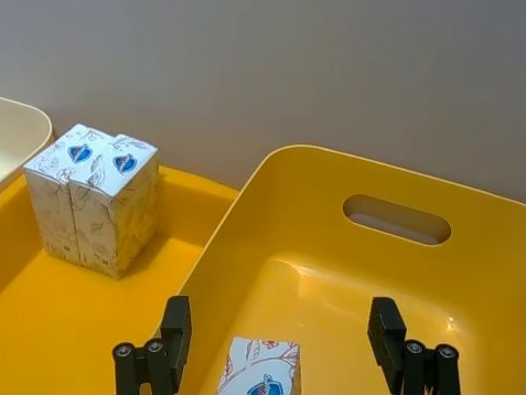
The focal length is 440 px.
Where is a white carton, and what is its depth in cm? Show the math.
Position in the image: (258, 373)
Edge pixels: (223, 372), (299, 375)
Size in the image = sqrt((299 - 223)^2 + (375 - 372)^2) = 76 px
Real size ≈ 3.7 cm
Distance = focal length * real size / size in the image = 440 * 3.7 / 76 = 21.4 cm
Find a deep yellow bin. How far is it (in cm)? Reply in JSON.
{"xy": [517, 291], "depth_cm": 30.1}
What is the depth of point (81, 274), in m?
0.357
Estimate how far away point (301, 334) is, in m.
0.340
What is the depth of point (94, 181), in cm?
29.0
